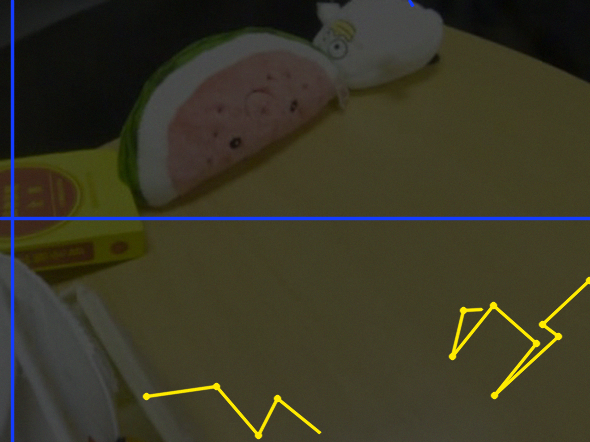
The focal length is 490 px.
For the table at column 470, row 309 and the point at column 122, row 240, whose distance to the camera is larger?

The point at column 122, row 240

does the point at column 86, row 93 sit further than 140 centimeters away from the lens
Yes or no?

No

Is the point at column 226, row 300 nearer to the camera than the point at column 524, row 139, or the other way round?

The point at column 226, row 300

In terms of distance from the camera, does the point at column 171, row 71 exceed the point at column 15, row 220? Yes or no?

Yes

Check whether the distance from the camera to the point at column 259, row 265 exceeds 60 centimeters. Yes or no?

No

